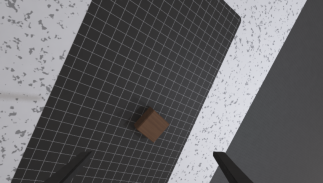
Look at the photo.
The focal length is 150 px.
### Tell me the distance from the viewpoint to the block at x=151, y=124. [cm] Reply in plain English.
I'd estimate 23.8 centimeters.

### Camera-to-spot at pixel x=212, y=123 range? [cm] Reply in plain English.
Estimated at 31.9 centimeters.

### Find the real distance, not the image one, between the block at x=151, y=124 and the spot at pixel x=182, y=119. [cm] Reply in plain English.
About 7.3 centimeters.

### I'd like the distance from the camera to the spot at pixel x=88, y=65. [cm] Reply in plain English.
Approximately 20.7 centimeters.

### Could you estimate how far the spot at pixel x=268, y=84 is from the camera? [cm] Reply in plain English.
Its depth is about 167.4 centimeters.

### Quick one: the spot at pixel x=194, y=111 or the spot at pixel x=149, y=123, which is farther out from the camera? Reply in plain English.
The spot at pixel x=194, y=111.

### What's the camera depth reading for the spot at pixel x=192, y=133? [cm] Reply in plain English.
About 30.2 centimeters.

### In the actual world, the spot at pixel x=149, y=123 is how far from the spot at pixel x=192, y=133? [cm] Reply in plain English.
Straight line: 10.9 centimeters.

